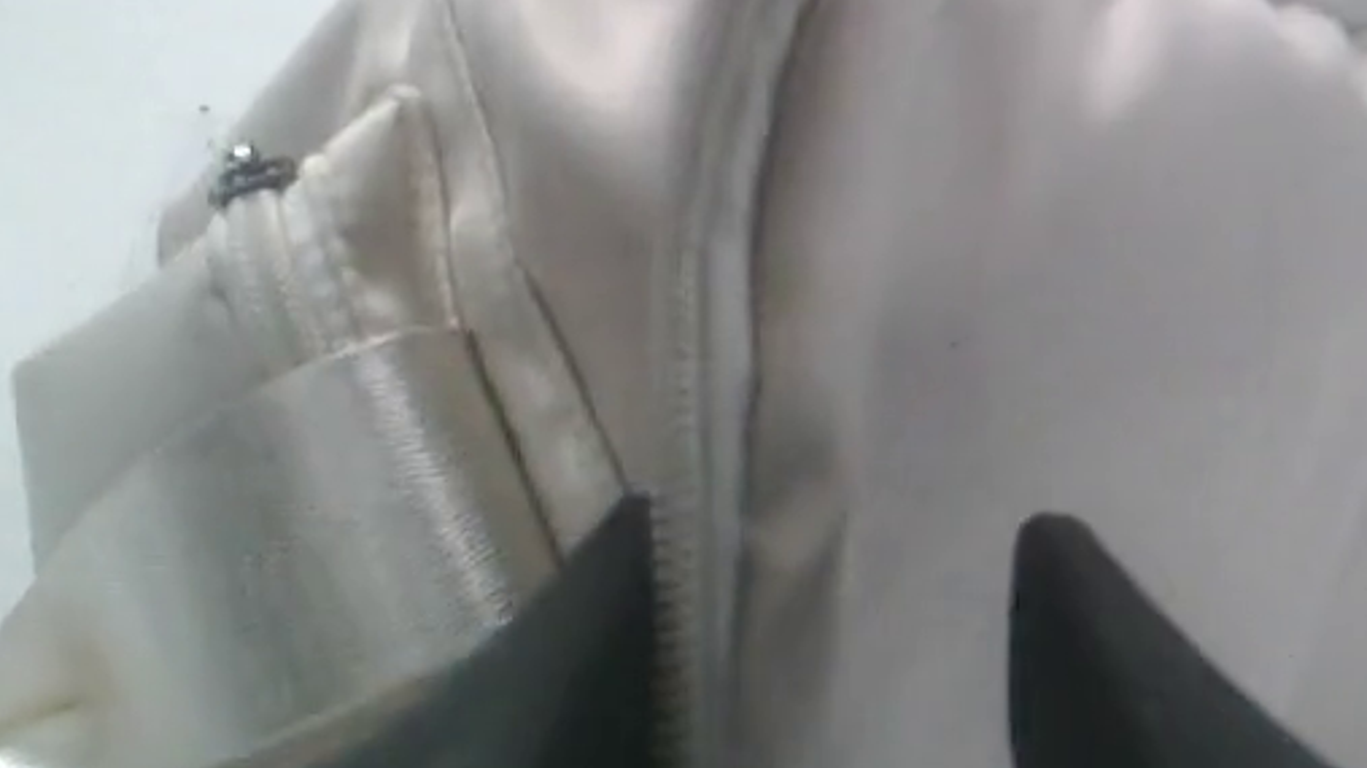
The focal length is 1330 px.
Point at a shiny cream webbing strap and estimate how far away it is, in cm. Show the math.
Location: (314, 548)
Edge pixels: (176, 436), (310, 728)
Size in the image = √((310 - 176)² + (728 - 436)²) = 321 px
Actual size ≈ 3.8 cm
Depth = focal length · actual size / size in the image = 1330 · 3.8 / 321 = 15.7 cm
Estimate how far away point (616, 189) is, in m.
0.152
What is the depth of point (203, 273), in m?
0.161
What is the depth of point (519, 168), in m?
0.159
